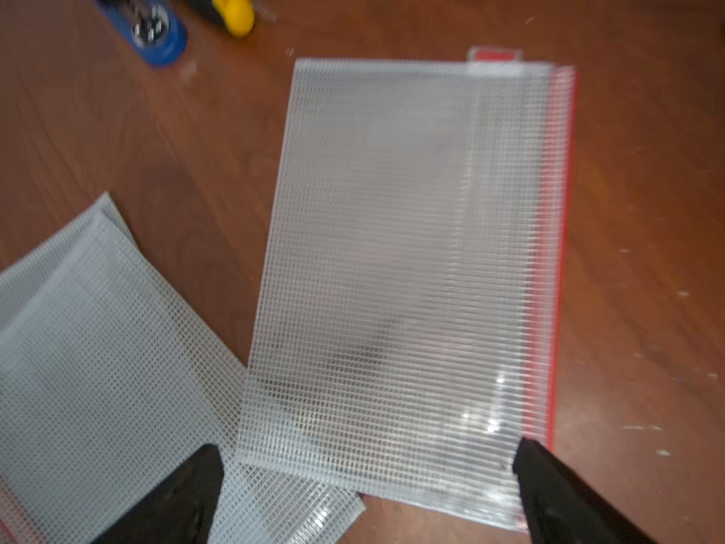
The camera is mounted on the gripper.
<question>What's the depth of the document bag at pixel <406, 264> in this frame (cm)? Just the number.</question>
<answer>18.2</answer>
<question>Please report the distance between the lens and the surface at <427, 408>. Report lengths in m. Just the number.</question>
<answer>0.173</answer>
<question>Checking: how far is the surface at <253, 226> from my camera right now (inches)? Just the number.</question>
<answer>8.0</answer>
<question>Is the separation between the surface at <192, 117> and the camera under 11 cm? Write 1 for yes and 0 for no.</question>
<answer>0</answer>
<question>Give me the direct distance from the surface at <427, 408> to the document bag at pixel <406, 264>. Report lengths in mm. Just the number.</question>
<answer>79</answer>
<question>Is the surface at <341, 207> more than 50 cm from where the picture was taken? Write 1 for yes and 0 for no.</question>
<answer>0</answer>
